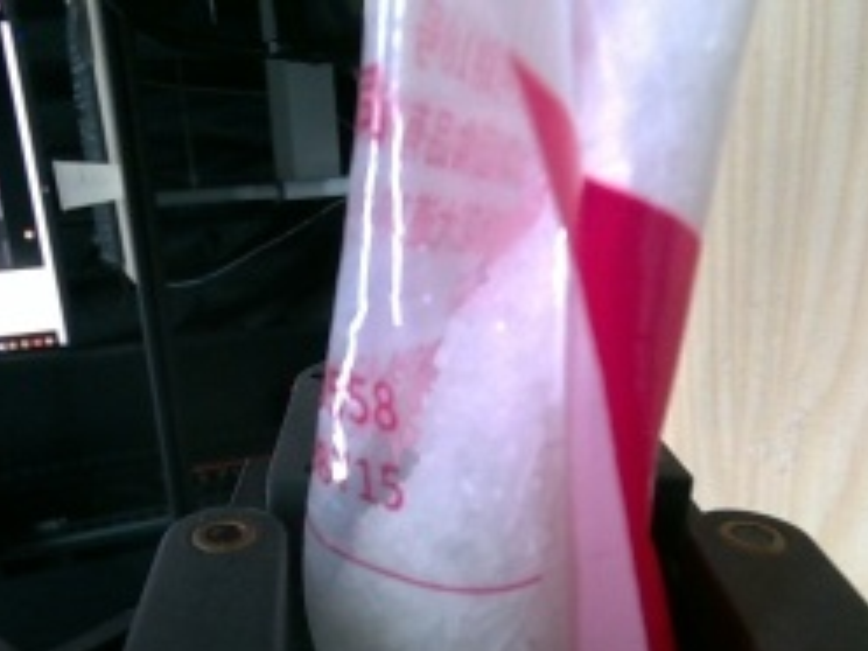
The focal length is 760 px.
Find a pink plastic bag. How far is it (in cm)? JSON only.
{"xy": [540, 113], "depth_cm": 6.3}
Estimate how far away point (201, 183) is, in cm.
193.7
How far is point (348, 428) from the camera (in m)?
0.073
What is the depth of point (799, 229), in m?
0.215
